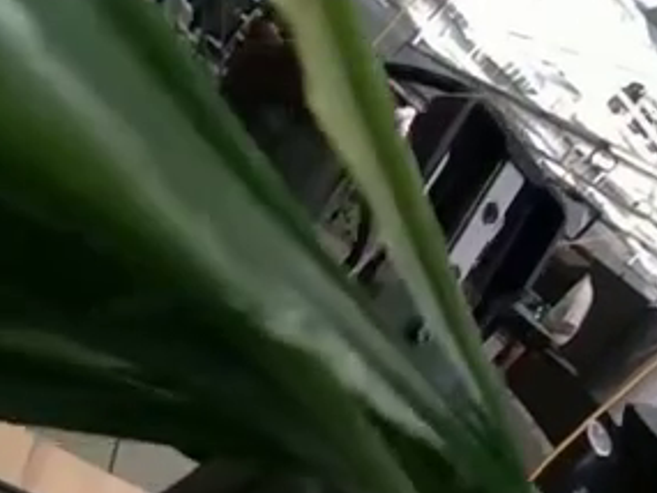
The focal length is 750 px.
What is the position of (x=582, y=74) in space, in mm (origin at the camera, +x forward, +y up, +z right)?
(4471, 1025, 1527)

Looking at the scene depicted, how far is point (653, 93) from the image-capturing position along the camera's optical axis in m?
4.246

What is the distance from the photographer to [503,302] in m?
0.207

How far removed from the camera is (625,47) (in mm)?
4294

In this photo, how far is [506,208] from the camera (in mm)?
194

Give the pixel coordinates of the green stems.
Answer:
(121,238)

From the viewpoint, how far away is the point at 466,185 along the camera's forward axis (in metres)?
0.189

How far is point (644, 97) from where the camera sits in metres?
4.276

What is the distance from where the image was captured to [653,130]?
4.238 m

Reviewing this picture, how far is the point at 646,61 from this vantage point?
4257mm

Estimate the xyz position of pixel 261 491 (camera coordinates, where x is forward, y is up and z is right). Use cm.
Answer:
(7.9, -2.6, -0.7)
